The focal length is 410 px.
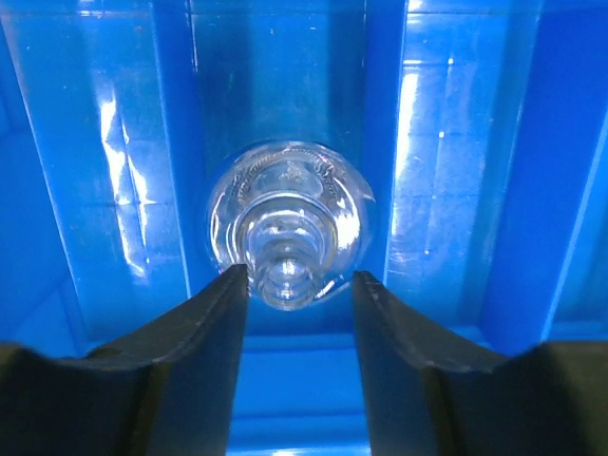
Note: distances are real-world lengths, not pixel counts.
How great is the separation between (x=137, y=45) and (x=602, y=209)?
0.870 feet

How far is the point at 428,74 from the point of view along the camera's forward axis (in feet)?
0.65

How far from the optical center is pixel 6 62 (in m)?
0.18

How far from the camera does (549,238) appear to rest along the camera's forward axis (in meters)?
0.19

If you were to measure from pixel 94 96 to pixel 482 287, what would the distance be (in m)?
0.24

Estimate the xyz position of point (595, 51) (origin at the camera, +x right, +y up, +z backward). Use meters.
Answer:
(0.111, 0.067, -0.155)

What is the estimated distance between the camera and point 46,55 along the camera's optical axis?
18.9 cm

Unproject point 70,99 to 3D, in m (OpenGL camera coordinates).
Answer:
(-0.113, 0.062, -0.198)

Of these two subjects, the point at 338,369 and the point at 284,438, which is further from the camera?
the point at 338,369

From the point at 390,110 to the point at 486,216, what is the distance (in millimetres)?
94

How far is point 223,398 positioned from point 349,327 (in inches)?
6.07

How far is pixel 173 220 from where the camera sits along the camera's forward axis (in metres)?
0.23

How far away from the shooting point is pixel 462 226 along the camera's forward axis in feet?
0.77

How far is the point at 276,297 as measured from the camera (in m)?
0.14

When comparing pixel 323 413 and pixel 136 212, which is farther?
pixel 136 212

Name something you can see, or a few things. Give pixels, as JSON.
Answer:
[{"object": "glass flask", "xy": [288, 214]}]

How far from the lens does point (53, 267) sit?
212 millimetres
